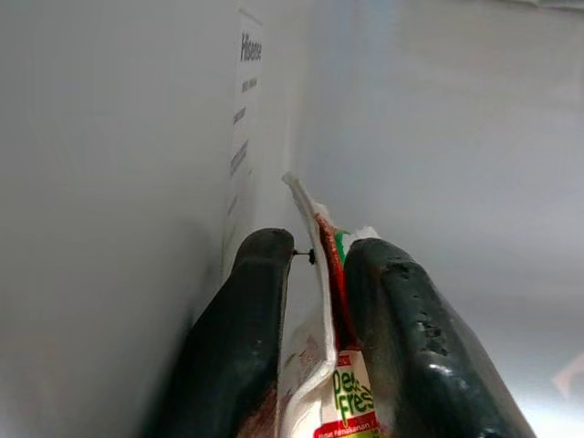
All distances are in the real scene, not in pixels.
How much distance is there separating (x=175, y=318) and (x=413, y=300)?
42 millimetres

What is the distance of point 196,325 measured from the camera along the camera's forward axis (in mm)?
64

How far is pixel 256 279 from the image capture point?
7.0 cm

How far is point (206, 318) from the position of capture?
0.063 m

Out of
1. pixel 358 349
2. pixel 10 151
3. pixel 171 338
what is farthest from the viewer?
pixel 358 349

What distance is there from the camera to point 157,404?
0.058 meters

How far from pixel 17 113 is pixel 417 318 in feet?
0.205

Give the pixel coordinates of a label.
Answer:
(241, 118)

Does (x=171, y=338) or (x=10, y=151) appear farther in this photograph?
(x=171, y=338)

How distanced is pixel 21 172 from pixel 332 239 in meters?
0.075

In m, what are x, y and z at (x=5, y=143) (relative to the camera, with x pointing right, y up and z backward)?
(-0.031, 0.008, -0.039)

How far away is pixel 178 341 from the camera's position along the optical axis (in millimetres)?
66

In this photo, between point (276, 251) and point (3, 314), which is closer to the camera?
point (3, 314)

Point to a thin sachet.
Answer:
[333, 365]

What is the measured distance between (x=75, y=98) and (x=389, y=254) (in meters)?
0.064

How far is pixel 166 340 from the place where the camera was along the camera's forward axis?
0.062 meters

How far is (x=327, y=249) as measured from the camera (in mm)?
100

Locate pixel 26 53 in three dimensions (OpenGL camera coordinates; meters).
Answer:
(-0.030, 0.018, -0.041)

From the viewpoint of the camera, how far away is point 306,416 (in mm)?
83
